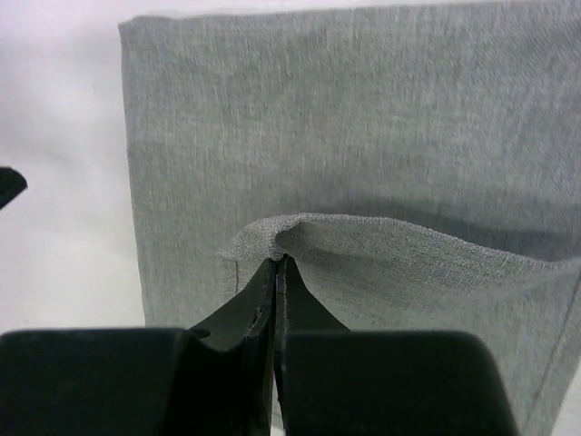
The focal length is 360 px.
| the spot at pixel (217, 321) distance from lens | 8 centimeters |
| the spot at pixel (107, 197) distance from viewpoint | 25 centimeters |
| the spot at pixel (271, 216) distance from lens | 20 centimeters |
| the spot at pixel (182, 169) z distance from camera | 22 centimeters |
| sensor-to-spot at pixel (538, 381) distance | 16 centimeters |
| camera depth of the spot at pixel (196, 219) | 22 centimeters |
| the spot at pixel (95, 262) camera depth | 28 centimeters |
